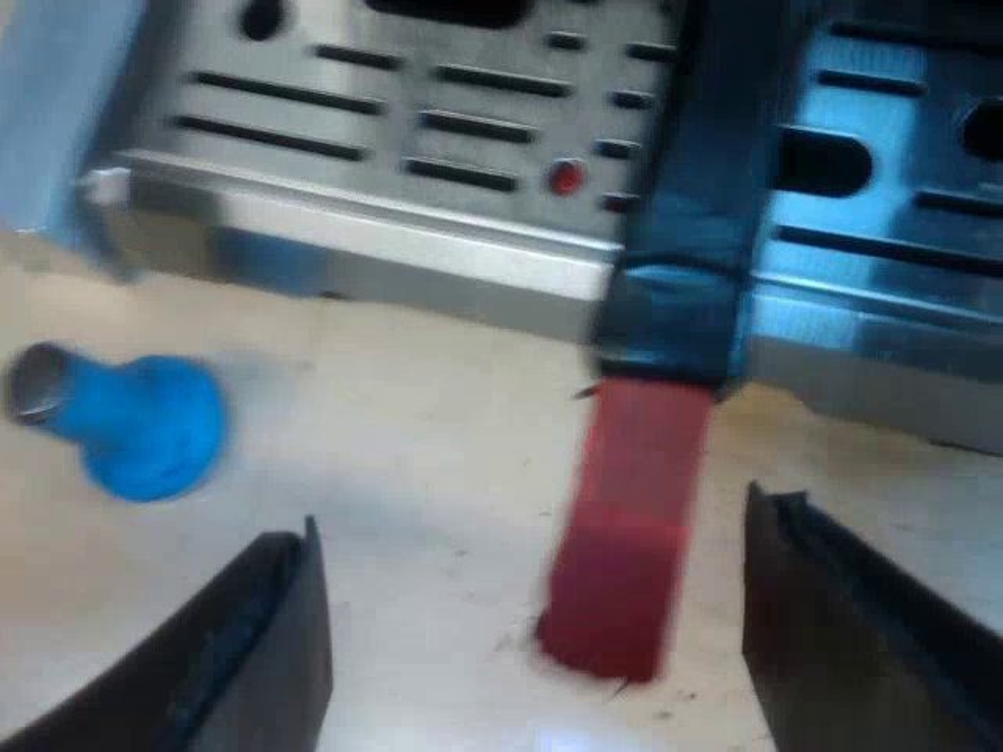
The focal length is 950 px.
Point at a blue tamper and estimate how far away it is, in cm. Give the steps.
Pixel: (141, 423)
Edge pixels: (109, 492), (123, 363)
Size in pixels = √((123 - 109)² + (492 - 363)²) = 130 px
Physical size ≈ 4.2 cm
Distance from the camera = focal length × physical size / size in pixels = 950 × 4.2 / 130 = 30.7 cm
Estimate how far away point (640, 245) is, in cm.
16.7
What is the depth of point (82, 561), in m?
0.328
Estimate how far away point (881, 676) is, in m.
0.086
